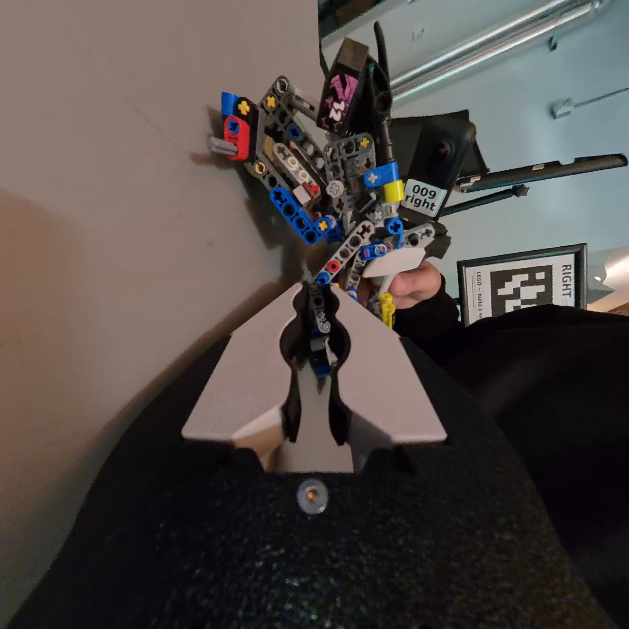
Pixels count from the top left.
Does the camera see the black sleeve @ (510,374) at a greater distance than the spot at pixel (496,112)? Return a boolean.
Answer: False
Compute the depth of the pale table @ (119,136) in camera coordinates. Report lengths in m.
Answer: It's roughly 0.083 metres from the lens.
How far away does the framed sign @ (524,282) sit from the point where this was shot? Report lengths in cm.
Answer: Roughly 78.6 centimetres.
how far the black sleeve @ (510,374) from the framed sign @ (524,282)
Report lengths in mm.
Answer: Around 685 millimetres, point to point.
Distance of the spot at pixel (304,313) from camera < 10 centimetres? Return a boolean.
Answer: False
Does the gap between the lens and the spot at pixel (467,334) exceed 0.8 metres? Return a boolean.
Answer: False
